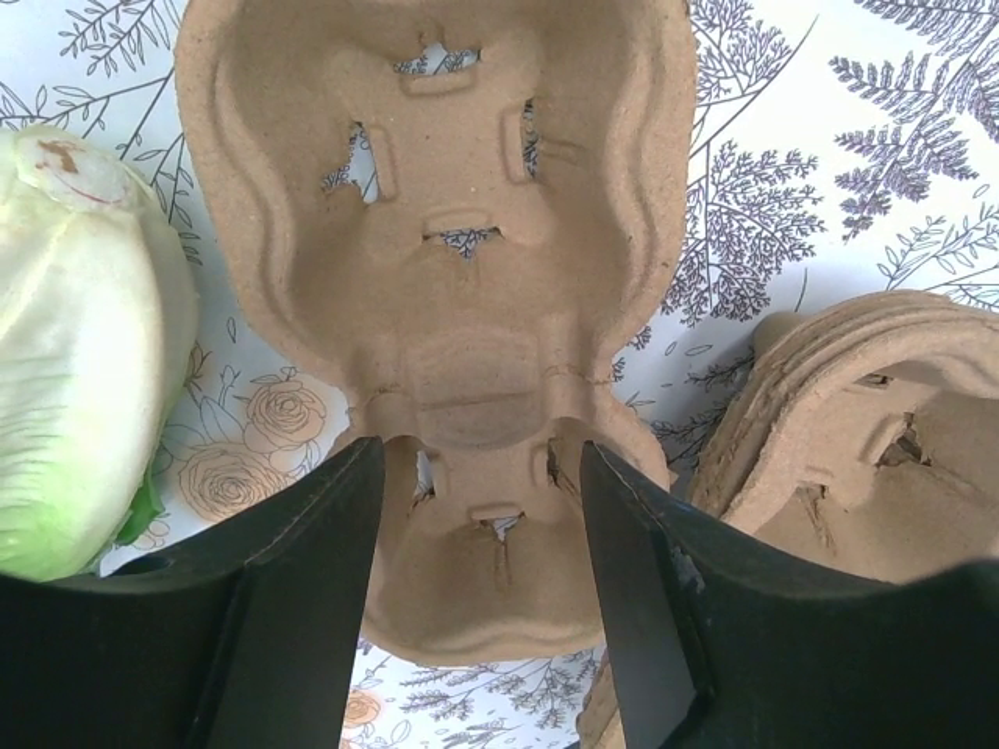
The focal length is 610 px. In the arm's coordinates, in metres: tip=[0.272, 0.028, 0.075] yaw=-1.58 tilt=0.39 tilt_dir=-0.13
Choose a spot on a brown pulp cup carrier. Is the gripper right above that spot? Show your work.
Brown pulp cup carrier: at (473, 362)
Spot straight below the gripper: (481, 443)
Gap right in the picture ~ -0.002 m
Gap up in the picture ~ 0.020 m
Picture right, in the arm's axes = (cos(yaw), sin(yaw)) = (cos(-1.58), sin(-1.58)) = (-0.009, -1.000)
Picture up, in the arm's axes = (-sin(yaw), cos(yaw)) = (1.000, -0.009)
Move = gap right * picture right + gap up * picture up = -0.002 * (-0.009, -1.000) + 0.020 * (1.000, -0.009) = (0.020, 0.002) m
New position = tip + move = (0.272, 0.028) + (0.020, 0.002) = (0.292, 0.030) m
Distance to move = sqrt(0.020**2 + 0.002**2) = 0.02010 m
Lined up (within 0.02 m)? 0.02010 >= 0.02, so no
